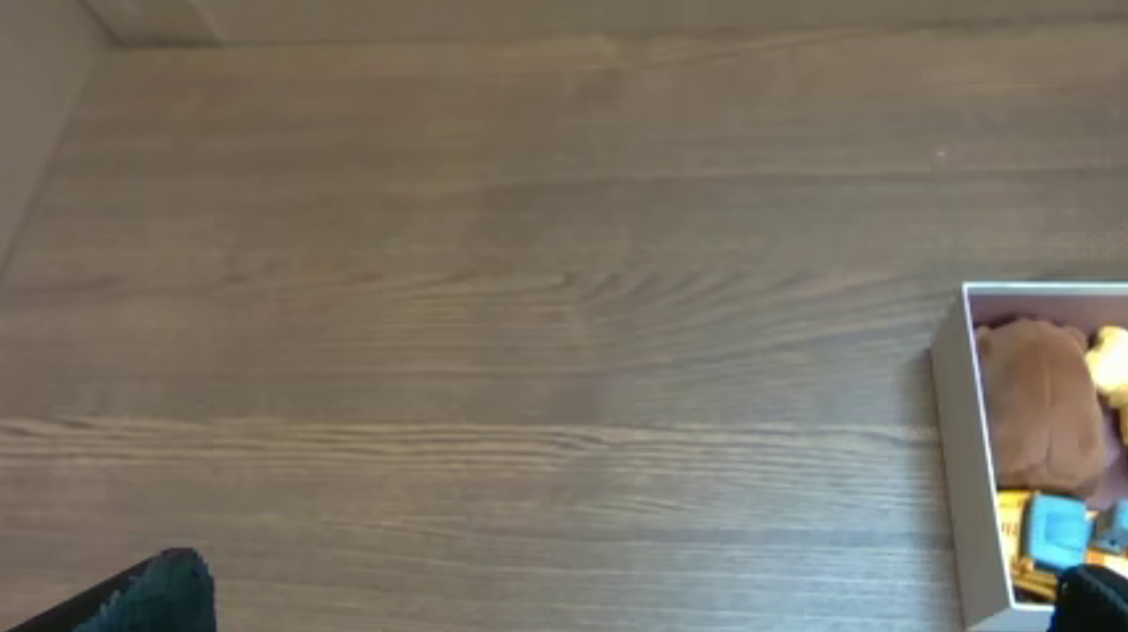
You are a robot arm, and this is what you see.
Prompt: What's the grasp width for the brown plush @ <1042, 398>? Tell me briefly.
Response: About 6.1 centimeters, judging by the image.

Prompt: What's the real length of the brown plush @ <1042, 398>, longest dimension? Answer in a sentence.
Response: It comes to about 10.0 centimeters.

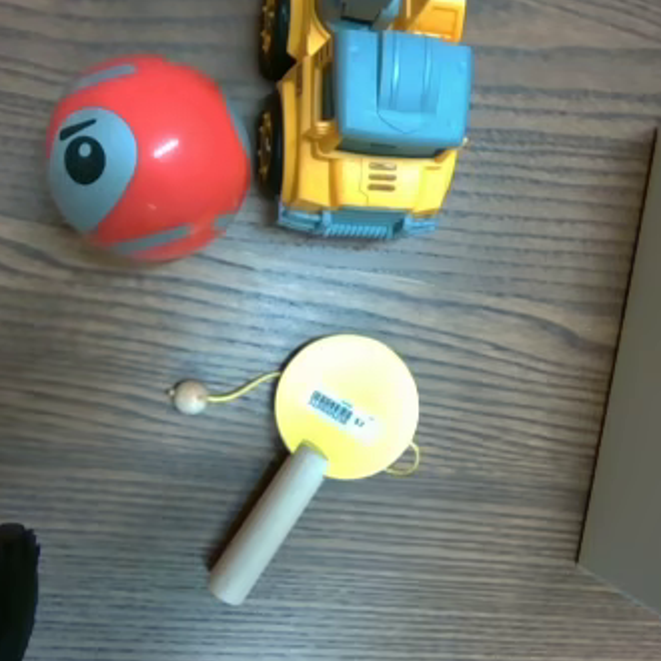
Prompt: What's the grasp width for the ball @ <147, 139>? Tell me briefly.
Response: About 5.4 centimeters, judging by the image.

